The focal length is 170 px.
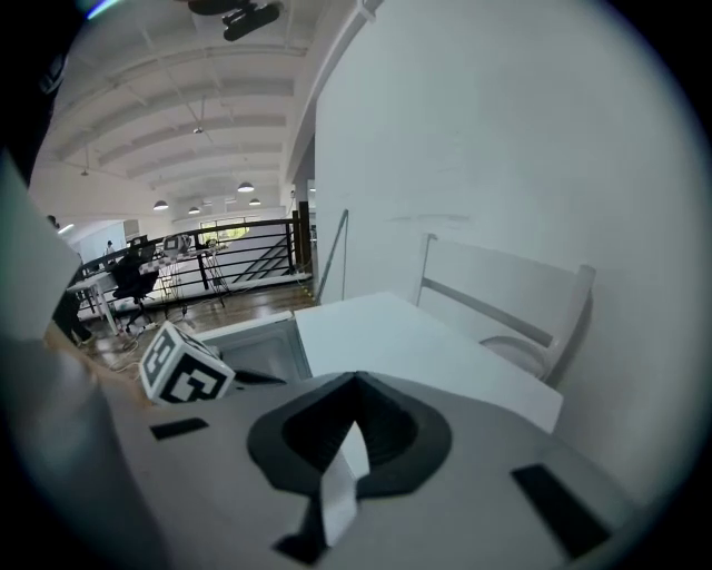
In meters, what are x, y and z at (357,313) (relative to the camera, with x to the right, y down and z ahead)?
(-0.001, 0.056, 0.364)

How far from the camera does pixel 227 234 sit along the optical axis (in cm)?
208.8

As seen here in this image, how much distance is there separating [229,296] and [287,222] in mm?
1388

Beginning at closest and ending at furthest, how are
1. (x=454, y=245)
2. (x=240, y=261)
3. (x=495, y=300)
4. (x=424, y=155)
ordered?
1. (x=495, y=300)
2. (x=454, y=245)
3. (x=424, y=155)
4. (x=240, y=261)

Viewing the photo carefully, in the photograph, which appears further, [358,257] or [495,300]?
[358,257]

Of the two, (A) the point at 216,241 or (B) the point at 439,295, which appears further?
(A) the point at 216,241

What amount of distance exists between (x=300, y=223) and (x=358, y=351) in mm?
2528

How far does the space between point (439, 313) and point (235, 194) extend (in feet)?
19.253

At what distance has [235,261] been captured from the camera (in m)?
2.218

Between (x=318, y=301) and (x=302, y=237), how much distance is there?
1.764 m

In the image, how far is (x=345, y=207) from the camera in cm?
84.9

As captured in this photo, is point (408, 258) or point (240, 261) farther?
point (240, 261)

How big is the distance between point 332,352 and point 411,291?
1.114 feet

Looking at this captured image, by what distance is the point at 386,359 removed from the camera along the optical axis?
24.0 centimetres

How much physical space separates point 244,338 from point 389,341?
29.6 centimetres

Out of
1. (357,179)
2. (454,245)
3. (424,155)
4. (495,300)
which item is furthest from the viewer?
(357,179)

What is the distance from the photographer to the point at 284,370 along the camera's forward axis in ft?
1.264

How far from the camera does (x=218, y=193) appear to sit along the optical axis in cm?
365.5

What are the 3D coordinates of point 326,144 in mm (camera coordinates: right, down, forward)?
(-223, -1016, 969)

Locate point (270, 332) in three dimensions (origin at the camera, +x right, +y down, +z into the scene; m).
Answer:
(-0.189, 0.097, 0.335)

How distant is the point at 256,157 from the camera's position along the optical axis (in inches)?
135.75

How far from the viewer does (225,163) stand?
125.14 inches

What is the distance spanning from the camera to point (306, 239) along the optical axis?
2.495 meters
